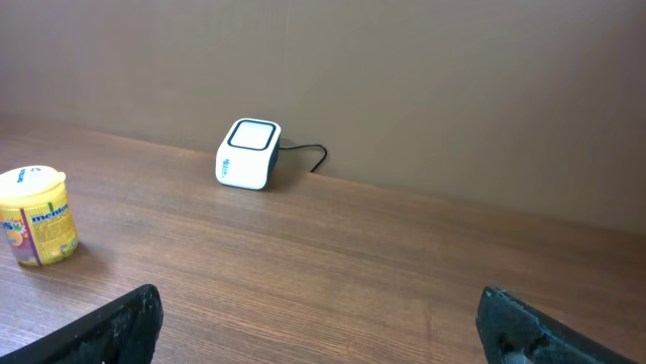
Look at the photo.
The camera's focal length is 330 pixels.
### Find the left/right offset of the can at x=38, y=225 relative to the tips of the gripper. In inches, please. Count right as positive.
-11.1

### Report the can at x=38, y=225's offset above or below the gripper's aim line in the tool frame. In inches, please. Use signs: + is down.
4.1

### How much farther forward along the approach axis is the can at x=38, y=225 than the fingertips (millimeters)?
201

